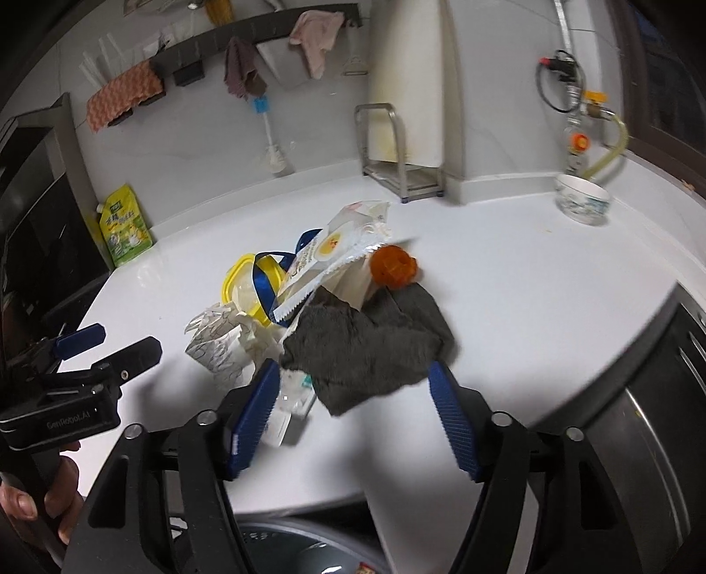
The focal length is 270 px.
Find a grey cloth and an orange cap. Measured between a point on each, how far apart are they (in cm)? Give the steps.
Grey cloth: pixel (366, 349), depth: about 17.4 cm
Orange cap: pixel (394, 266), depth: about 25.0 cm
Gap in the image plane: about 7.0 cm
Depth gap = 25.0 - 17.4 = 7.6 cm
Distance = sqrt(gap in the image plane^2 + depth gap^2) = sqrt(7.0^2 + 7.6^2) = 10.3 cm
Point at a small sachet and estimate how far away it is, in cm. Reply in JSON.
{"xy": [296, 398], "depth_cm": 19.1}
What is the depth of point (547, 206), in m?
0.38
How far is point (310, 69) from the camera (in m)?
0.40
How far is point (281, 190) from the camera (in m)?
0.56
